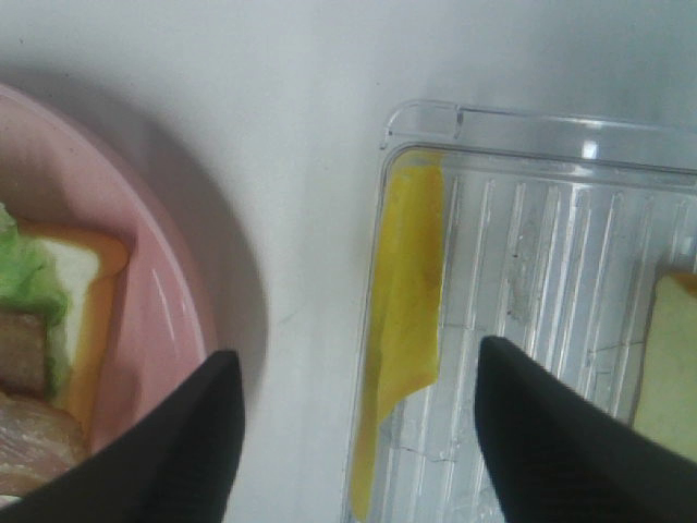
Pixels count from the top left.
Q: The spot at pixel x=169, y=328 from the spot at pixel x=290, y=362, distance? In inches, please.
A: 1.9 inches.
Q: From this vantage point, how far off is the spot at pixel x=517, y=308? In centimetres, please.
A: 20.1 centimetres.
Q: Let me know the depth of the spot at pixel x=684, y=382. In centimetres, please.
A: 17.3 centimetres.
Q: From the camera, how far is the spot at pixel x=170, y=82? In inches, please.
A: 7.8 inches.
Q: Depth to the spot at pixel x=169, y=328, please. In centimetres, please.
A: 20.4 centimetres.
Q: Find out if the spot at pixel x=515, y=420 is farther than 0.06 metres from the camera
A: Yep.
